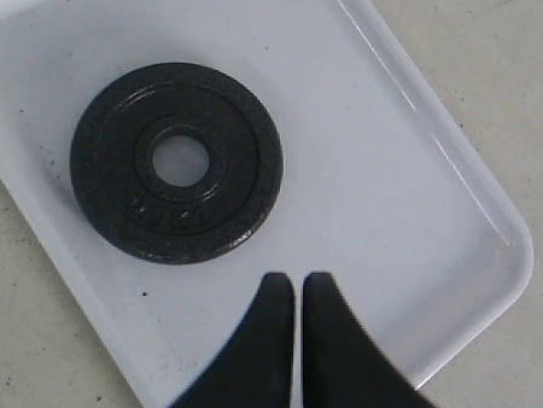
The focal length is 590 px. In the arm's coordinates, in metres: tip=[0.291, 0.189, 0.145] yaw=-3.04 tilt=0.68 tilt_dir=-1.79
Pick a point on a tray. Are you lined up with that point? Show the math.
Tray: pixel (389, 162)
Where the gripper would land, going straight down: (214, 319)
Error right in the picture ≈ 0.086 m
Error up in the picture ≈ 0.080 m
Picture right, in the arm's axes = (cos(yaw), sin(yaw)) = (cos(-3.04), sin(-3.04)) = (-0.995, -0.101)
Picture up, in the arm's axes = (-sin(yaw), cos(yaw)) = (0.101, -0.995)
Move = error right × picture right + error up × picture up = 0.086 × (-0.995, -0.101) + 0.080 × (0.101, -0.995) = (-0.077, -0.088) m
Target = tip + move = (0.291, 0.189) + (-0.077, -0.088) = (0.214, 0.101) m
Length of the move = √((-0.077)² + (-0.088)²) = 0.117 m
Lined up (within 0.02 m)? 0.117 ≥ 0.02, so no
